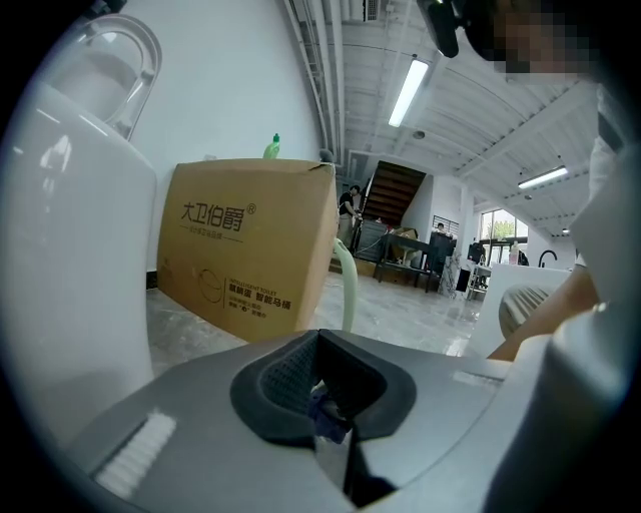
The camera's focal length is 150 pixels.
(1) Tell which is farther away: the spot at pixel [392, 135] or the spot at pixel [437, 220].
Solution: The spot at pixel [437, 220].
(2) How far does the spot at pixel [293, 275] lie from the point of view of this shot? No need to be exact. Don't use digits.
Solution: Forty-six centimetres.
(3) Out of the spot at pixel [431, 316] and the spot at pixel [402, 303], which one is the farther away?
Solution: The spot at pixel [402, 303].
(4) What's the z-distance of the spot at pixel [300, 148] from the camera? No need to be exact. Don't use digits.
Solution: One hundred ninety-eight centimetres.
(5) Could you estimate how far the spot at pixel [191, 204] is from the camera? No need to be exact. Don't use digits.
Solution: Forty-nine centimetres.
